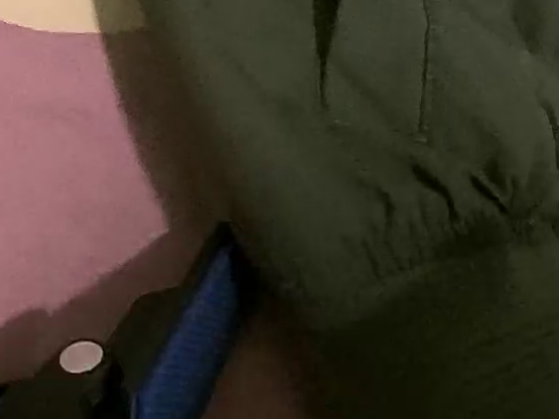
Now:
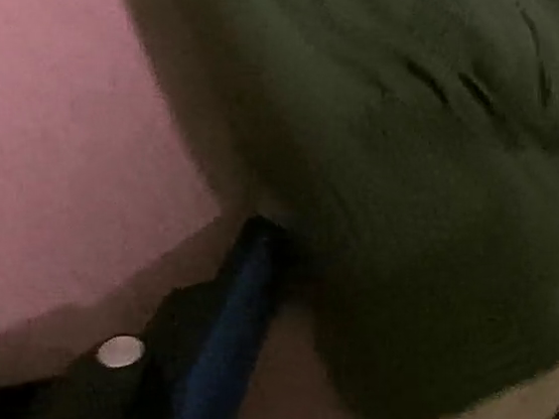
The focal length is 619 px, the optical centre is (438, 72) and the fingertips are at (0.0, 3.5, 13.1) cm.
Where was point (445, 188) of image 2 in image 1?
[454, 295]
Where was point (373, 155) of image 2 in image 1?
[377, 271]
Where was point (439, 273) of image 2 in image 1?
[448, 382]
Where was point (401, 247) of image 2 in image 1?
[406, 344]
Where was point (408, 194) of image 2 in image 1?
[414, 303]
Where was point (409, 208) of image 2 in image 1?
[415, 318]
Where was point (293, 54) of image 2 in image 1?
[293, 166]
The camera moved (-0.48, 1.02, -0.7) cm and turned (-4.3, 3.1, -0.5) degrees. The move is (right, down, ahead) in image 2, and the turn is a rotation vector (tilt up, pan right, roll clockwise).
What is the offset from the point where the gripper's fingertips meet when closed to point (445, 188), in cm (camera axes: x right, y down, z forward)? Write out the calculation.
In image 1: (454, 295)
Lens distortion: too large to triangulate
Depth by eye ≈ 13.3 cm
Right of the camera = (x − centre x) × depth / focal length = (445 − 438) × 13.3 / 619 = 0.2 cm
Down from the camera = (y − centre y) × depth / focal length = (188 − 72) × 13.3 / 619 = 2.5 cm
From the fingertips = (right, down, depth) − fingertips = (0.2, 2.5, 13.3) − (0.0, 3.5, 13.1) = (0.2, -1.0, 0.2) cm
Between the fingers? yes
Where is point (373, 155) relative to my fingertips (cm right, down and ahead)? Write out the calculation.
In image 1: (377, 271)
Lens distortion: too large to triangulate
Depth by eye ≈ 12.4 cm
Right of the camera = (x − centre x) × depth / focal length = (373 − 438) × 12.4 / 619 = -1.3 cm
Down from the camera = (y − centre y) × depth / focal length = (155 − 72) × 12.4 / 619 = 1.7 cm
From the fingertips = (right, down, depth) − fingertips = (-1.3, 1.7, 12.4) − (0.0, 3.5, 13.1) = (-1.3, -1.8, -0.7) cm
Between the fingers? no
